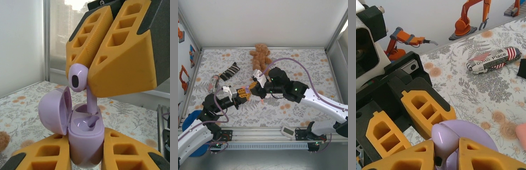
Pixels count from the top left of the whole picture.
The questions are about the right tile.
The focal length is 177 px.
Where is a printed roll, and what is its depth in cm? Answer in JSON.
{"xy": [494, 59], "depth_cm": 50.7}
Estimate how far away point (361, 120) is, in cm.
12.9
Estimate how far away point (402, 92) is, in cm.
14.1
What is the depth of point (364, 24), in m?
0.10
